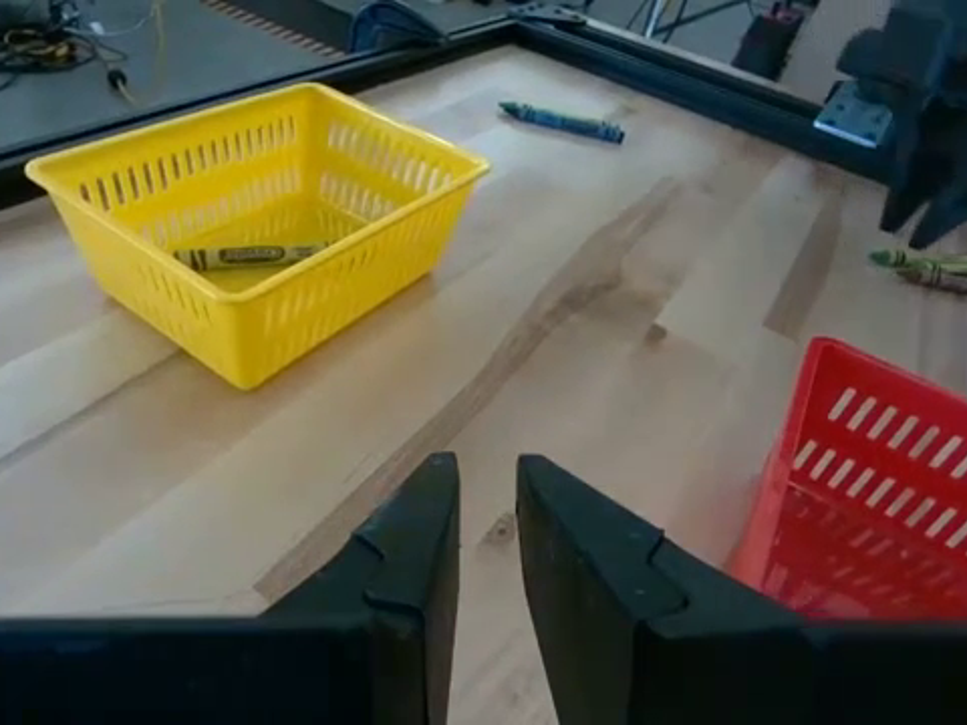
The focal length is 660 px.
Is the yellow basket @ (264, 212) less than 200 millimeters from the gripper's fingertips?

nope

